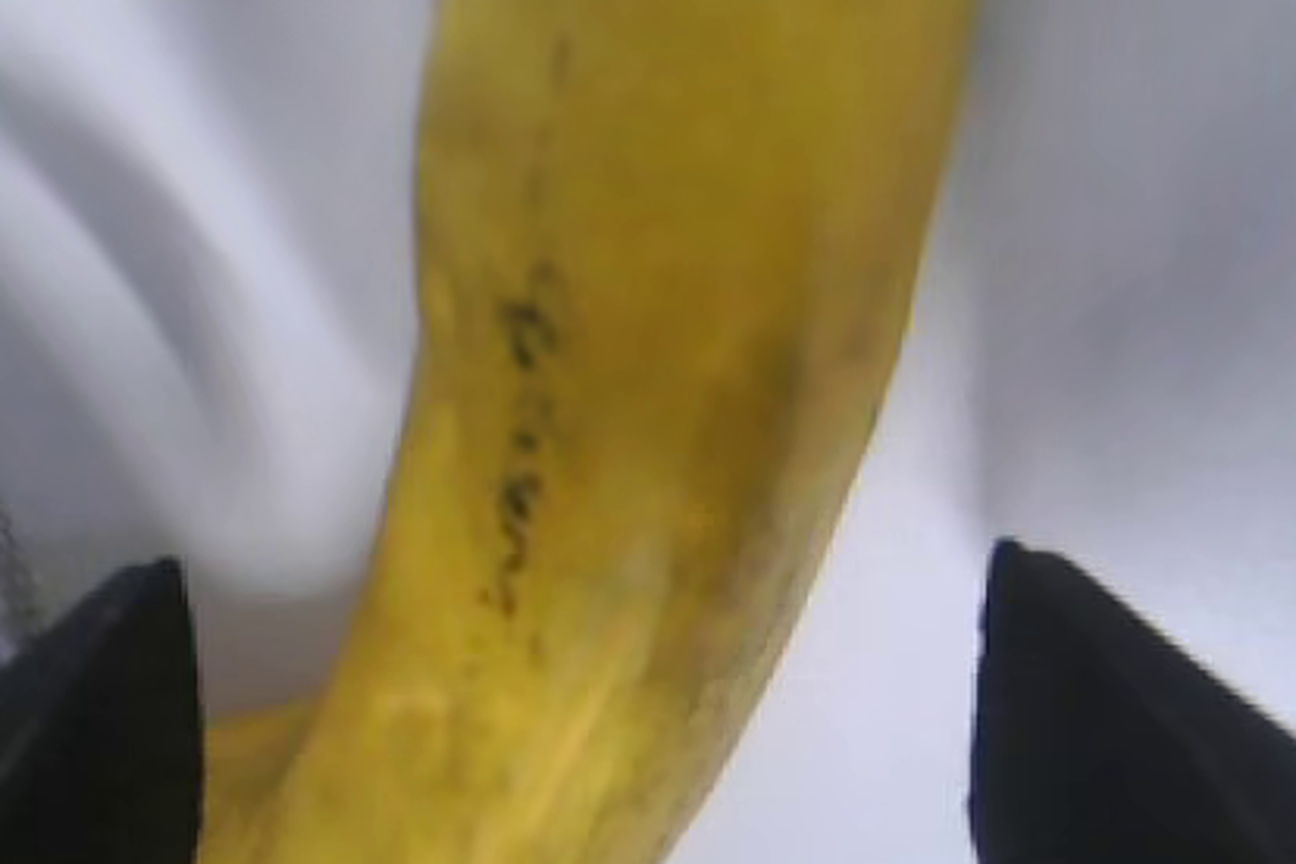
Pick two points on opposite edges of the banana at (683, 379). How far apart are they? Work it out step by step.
Actual size ~ 3.6 cm
Edges: (419, 311), (871, 428)
Apparent size = sqrt((871 - 419)**2 + (428 - 311)**2) = 467 px
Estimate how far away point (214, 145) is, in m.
0.16
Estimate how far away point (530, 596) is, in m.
0.12
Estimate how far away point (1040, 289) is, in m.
0.13
